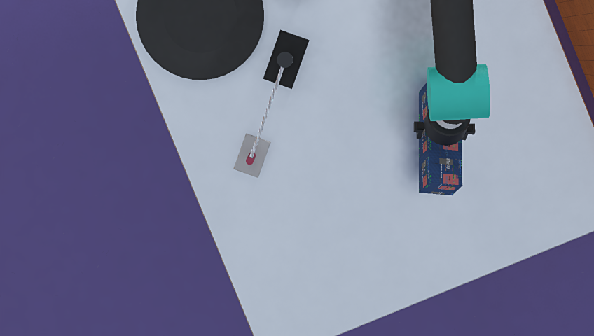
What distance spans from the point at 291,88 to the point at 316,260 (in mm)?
364

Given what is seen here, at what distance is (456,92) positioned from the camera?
347.3cm

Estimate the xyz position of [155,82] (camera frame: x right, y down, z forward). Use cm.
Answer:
(-29.6, -17.9, 392.6)

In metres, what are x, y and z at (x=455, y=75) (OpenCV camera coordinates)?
(0.293, -0.171, 3.470)

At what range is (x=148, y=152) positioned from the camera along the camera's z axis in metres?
4.614

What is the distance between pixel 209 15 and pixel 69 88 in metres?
0.796

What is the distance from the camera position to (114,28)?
459.6 centimetres

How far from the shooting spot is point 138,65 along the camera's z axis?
460.2 centimetres

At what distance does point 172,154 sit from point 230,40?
75.4 centimetres

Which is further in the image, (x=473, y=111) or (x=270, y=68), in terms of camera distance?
(x=270, y=68)

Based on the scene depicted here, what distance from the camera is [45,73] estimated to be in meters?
4.603

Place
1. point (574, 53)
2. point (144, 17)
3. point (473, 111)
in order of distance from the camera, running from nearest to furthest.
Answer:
point (473, 111)
point (144, 17)
point (574, 53)

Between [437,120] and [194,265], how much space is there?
127.0 cm

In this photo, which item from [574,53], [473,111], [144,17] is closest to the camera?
[473,111]

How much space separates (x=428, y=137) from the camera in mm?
3726

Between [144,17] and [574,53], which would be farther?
[574,53]

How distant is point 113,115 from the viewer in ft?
15.121

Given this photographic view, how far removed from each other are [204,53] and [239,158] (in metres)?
0.231

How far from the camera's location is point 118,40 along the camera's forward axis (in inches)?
181.02

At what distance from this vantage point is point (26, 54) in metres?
4.600

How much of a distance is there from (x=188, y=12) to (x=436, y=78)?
0.669 meters

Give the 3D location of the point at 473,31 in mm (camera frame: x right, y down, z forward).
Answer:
(326, -251, 3464)
